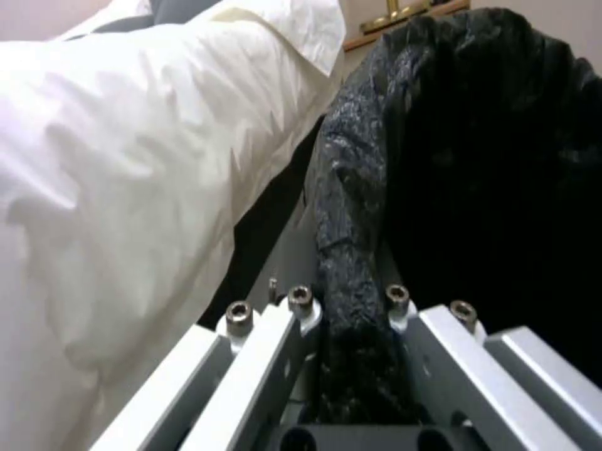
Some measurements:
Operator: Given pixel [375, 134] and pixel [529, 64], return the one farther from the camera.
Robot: Pixel [529, 64].
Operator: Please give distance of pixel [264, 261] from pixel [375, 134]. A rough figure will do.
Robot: 52 cm.
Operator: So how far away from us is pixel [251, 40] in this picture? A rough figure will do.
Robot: 61 cm.
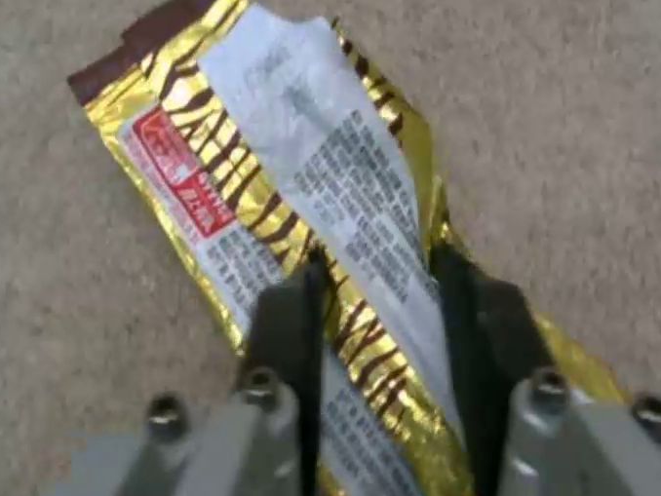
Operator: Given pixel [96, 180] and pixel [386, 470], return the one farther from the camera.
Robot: Pixel [96, 180].
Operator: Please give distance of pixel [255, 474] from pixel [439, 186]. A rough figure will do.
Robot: 8 cm.
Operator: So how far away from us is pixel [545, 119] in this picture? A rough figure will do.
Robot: 15 cm.
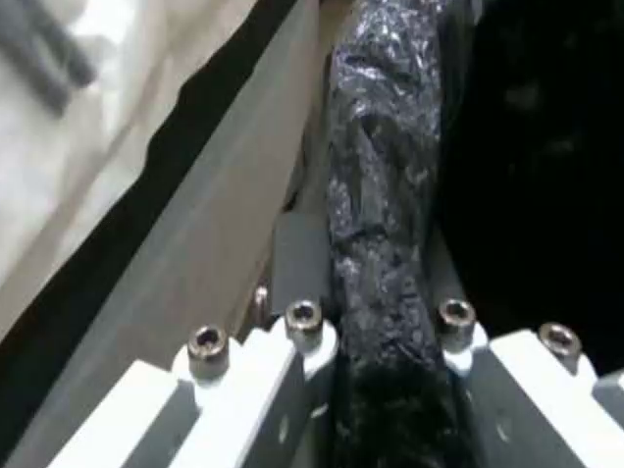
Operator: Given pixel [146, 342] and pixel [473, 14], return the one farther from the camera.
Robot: Pixel [146, 342].
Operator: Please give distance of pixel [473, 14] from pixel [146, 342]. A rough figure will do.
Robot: 45 cm.
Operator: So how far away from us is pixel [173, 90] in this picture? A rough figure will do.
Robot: 48 cm.
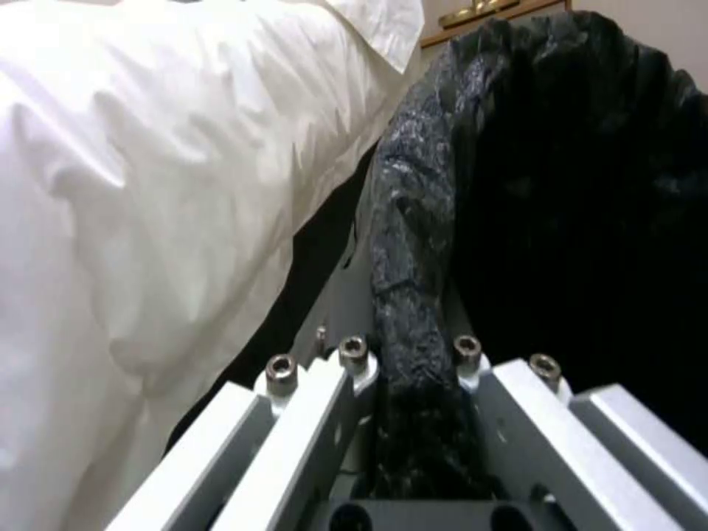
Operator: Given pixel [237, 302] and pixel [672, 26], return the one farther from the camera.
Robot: Pixel [672, 26].
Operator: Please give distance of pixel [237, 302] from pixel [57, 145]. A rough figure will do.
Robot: 17 cm.
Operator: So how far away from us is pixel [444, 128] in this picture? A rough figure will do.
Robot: 13 cm.
